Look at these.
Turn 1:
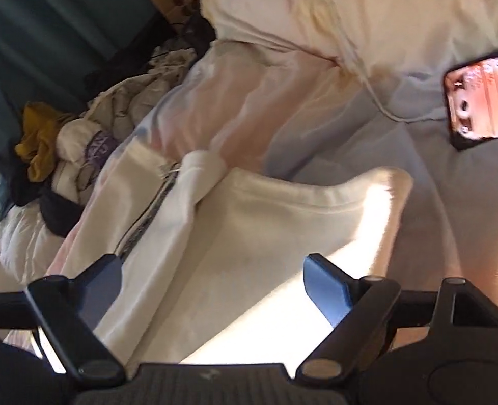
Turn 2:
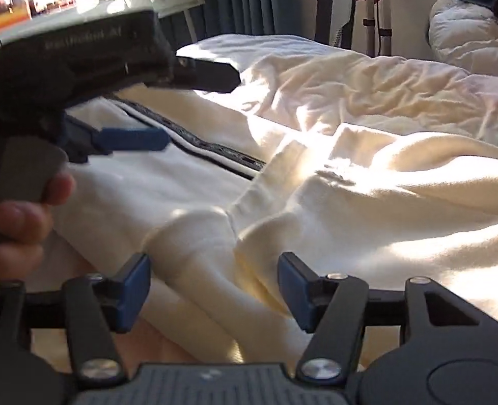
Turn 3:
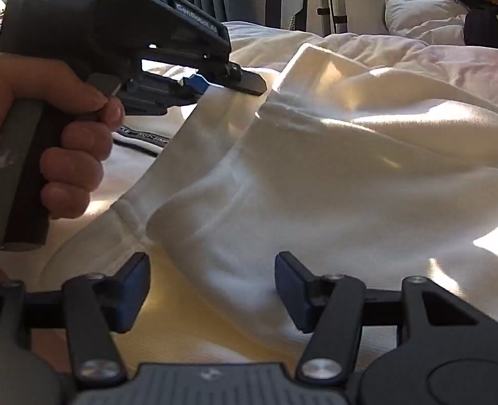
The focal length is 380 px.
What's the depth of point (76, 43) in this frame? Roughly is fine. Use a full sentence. In this image, the depth of point (76, 43) is roughly 0.18 m.
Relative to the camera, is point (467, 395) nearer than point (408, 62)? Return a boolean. True
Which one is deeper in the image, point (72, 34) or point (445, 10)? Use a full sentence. In terms of distance to the camera, between point (445, 10) and point (72, 34) the larger belongs to point (445, 10).
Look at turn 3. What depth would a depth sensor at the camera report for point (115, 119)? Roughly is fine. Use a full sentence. Along the camera's viewing axis, point (115, 119) is 0.20 m out.
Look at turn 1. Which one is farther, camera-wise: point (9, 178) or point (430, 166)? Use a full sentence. Of point (9, 178) and point (430, 166), the more remote from the camera is point (9, 178).
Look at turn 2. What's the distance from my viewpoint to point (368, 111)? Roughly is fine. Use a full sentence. Point (368, 111) appears at a camera distance of 0.50 m.
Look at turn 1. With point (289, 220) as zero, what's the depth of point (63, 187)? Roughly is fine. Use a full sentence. Taking point (289, 220) as the reference, point (63, 187) is farther away by 0.74 m.
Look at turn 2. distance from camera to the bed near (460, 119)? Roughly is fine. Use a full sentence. Relative to the camera, the bed near (460, 119) sits at a depth of 0.45 m.
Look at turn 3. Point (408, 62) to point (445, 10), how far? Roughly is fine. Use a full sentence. In the real scene, point (408, 62) and point (445, 10) are separated by 0.71 m, point to point.
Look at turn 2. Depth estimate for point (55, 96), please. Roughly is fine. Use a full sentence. From the lens, point (55, 96) is about 0.17 m away.
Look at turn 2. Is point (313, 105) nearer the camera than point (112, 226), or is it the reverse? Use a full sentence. Between point (313, 105) and point (112, 226), the one closer to the camera is point (112, 226).
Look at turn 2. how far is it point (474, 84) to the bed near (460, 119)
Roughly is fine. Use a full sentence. The bed near (460, 119) lies at a distance from point (474, 84) of about 0.10 m.
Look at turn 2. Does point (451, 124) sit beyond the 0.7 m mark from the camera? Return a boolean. False
